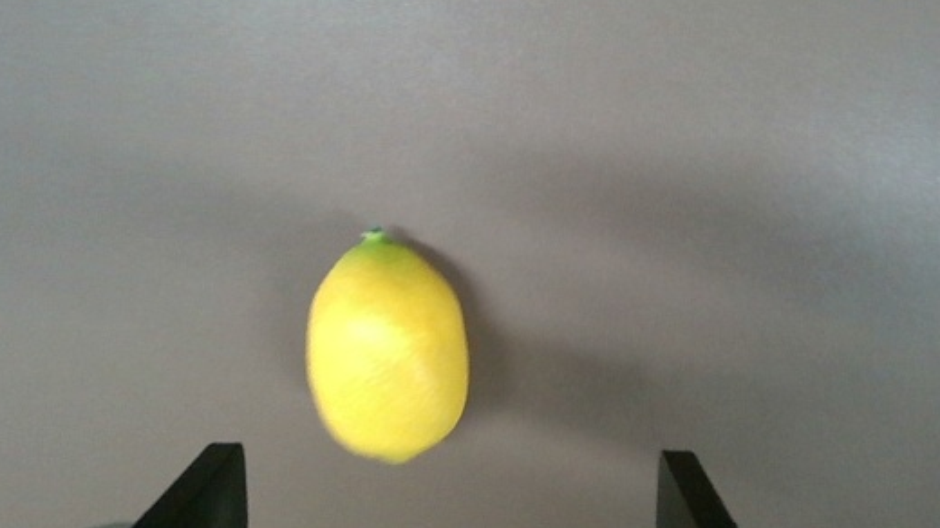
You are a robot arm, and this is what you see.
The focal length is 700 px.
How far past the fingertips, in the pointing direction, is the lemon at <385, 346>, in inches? That'd be 3.1 in.
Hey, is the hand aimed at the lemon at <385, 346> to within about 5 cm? yes
